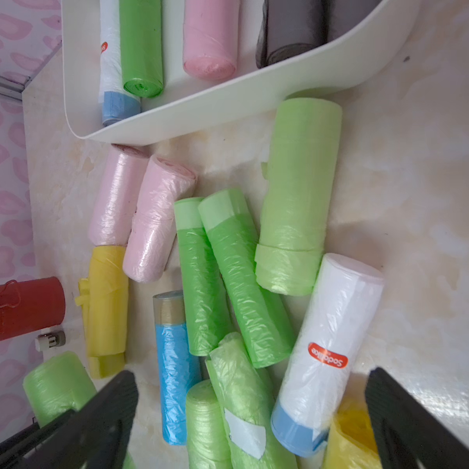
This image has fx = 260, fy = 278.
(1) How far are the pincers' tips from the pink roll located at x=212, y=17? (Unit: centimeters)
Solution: 26.5
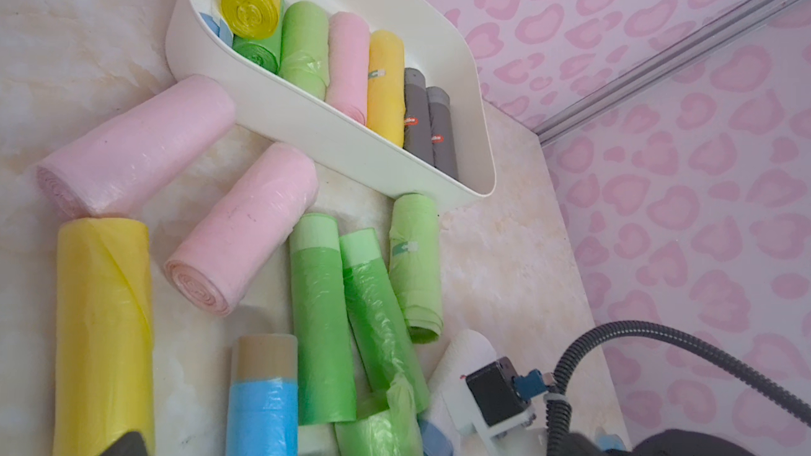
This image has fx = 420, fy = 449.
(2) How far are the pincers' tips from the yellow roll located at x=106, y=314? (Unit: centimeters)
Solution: 17.1
